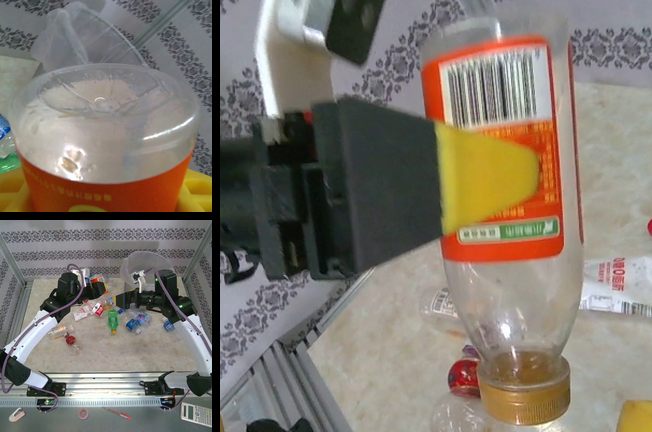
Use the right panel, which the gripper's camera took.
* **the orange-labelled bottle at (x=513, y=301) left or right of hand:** right
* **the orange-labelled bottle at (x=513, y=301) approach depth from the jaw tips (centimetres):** 7
